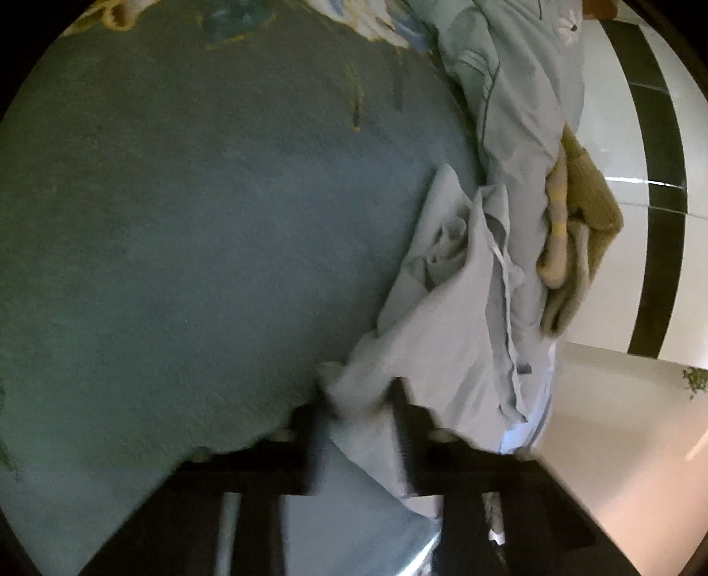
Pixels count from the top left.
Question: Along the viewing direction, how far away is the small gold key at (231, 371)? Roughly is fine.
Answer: This photo doesn't show any small gold key.

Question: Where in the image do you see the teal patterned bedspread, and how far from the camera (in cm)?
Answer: (199, 231), 8 centimeters

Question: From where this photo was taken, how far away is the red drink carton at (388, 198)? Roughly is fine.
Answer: I'd need a view that shows the red drink carton, and this one doesn't.

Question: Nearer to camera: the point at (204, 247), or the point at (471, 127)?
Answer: The point at (204, 247).

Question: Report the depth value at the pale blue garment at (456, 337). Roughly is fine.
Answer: It's about 16 centimeters away.

